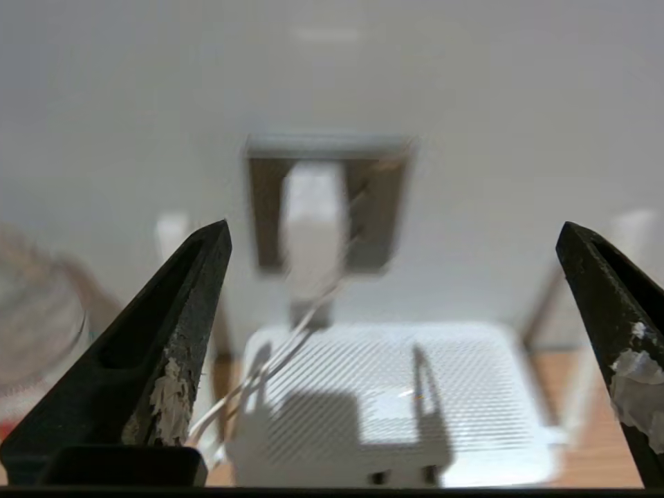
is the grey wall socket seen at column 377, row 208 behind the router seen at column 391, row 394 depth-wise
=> Nope
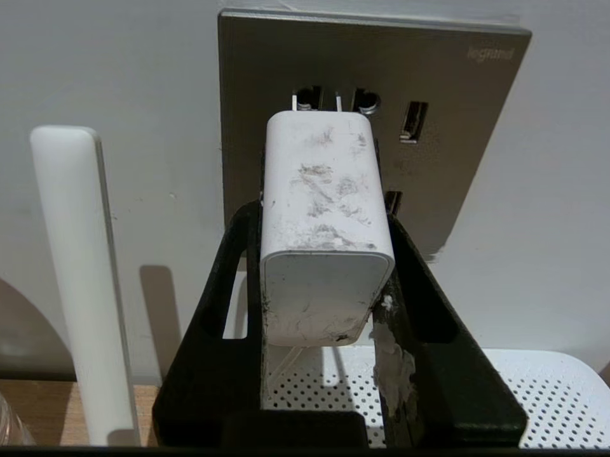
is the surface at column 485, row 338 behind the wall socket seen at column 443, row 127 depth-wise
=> Yep
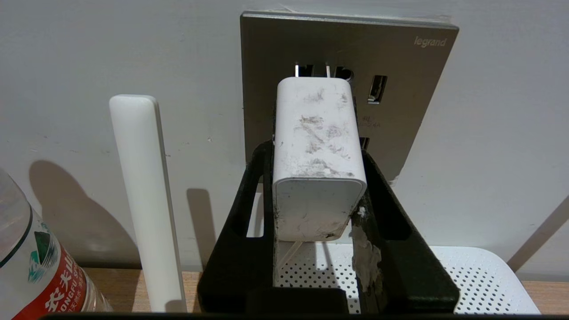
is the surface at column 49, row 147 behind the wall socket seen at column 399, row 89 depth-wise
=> Yep
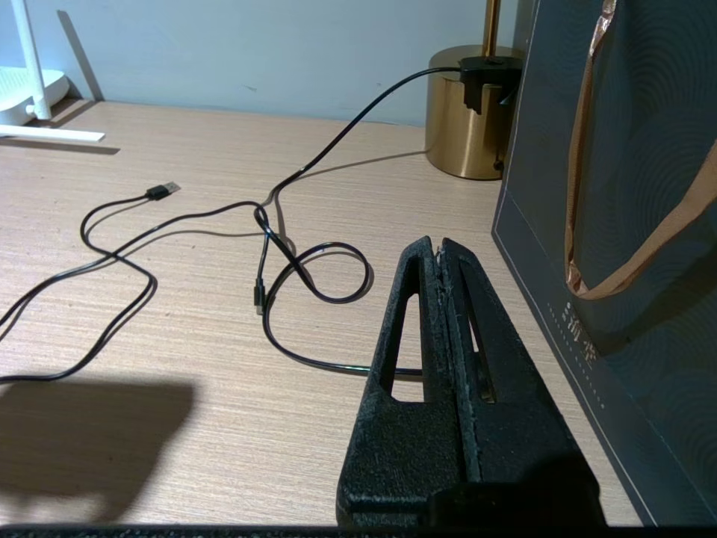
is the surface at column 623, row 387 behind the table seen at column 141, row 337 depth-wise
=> Nope
